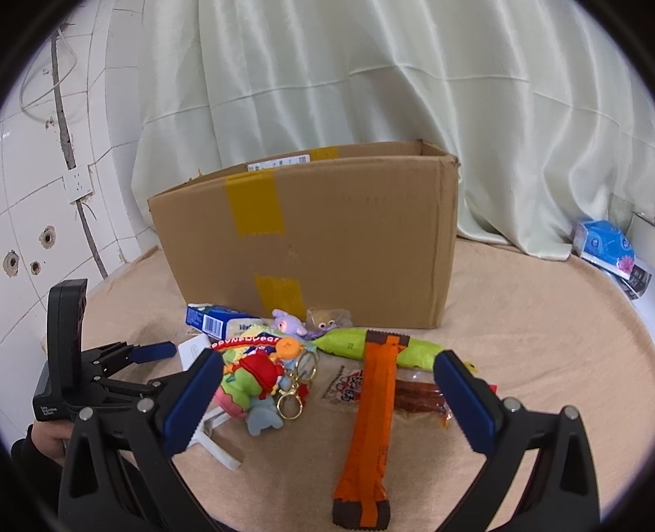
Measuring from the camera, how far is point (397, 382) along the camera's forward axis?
179 mm

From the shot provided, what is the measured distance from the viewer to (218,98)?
0.345m

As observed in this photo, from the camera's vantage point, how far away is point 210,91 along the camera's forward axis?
1.096 feet

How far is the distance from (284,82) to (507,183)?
410mm

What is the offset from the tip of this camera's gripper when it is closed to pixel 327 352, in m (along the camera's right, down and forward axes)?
(-0.002, 0.033, 0.099)

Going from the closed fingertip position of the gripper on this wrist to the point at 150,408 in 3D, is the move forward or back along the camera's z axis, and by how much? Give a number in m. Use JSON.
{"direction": "back", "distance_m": 0.071}

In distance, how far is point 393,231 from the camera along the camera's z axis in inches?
7.28

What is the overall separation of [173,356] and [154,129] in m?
0.429

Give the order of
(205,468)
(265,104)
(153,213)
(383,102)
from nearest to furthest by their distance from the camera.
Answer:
(205,468) → (153,213) → (383,102) → (265,104)

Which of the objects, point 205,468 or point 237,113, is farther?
point 237,113

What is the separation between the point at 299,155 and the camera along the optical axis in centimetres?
40.5

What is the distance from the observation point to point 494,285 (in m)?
0.273

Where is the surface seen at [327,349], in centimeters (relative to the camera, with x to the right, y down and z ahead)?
(-0.1, 6.4, 21.8)

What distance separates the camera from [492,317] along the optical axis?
0.748 ft

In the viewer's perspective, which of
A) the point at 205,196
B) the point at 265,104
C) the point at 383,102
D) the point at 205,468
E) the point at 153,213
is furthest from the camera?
the point at 265,104

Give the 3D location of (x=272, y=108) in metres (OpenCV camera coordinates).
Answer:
(-0.099, -0.303, 0.367)

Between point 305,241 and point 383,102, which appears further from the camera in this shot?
point 383,102

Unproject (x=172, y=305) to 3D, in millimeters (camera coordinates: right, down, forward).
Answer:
(-237, 43, 329)

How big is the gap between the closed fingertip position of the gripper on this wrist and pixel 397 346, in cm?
7.5

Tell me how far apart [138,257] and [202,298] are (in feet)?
1.329

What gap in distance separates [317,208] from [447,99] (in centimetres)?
31.1

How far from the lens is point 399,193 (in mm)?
168

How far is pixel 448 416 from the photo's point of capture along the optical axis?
15.0 cm

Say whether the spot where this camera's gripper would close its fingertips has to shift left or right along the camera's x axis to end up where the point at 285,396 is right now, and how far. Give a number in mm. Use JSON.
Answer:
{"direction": "left", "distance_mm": 36}

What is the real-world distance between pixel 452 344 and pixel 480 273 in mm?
144

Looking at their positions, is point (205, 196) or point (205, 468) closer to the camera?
point (205, 468)

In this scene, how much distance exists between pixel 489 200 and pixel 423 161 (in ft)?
0.911
